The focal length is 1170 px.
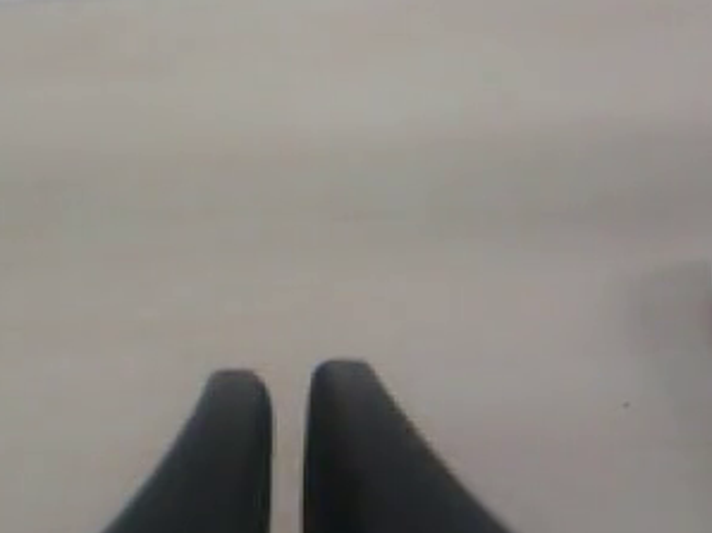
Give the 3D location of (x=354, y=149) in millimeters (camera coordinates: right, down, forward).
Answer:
(0, -49, 494)

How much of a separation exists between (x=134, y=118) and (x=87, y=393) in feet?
0.594

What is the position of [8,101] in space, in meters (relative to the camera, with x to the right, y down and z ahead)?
(-0.162, -0.077, 0.538)

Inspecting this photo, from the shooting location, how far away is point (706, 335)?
1.281ft

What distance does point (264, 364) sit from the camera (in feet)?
1.261

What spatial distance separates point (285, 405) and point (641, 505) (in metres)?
0.108

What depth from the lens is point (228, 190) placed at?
1.546 ft

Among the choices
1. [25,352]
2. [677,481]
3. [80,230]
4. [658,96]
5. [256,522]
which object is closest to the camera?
[256,522]

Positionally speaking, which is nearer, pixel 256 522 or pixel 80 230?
pixel 256 522

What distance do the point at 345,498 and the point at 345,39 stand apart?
505mm

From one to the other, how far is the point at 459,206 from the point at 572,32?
6.52 inches

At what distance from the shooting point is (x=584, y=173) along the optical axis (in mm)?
473

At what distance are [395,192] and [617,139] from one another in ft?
0.325

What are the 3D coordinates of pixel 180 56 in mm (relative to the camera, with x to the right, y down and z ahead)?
(-87, -104, 571)

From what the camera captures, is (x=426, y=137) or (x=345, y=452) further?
(x=426, y=137)

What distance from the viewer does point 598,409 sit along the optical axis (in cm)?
36.4

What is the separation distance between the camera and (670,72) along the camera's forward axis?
540 mm

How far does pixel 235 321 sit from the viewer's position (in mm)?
403

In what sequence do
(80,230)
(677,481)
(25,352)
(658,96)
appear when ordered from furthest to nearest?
(658,96) > (80,230) > (25,352) > (677,481)

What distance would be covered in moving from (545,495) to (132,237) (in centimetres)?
19.1

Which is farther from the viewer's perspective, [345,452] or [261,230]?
[261,230]

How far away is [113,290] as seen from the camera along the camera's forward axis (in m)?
0.420

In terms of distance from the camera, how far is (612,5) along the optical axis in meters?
0.599
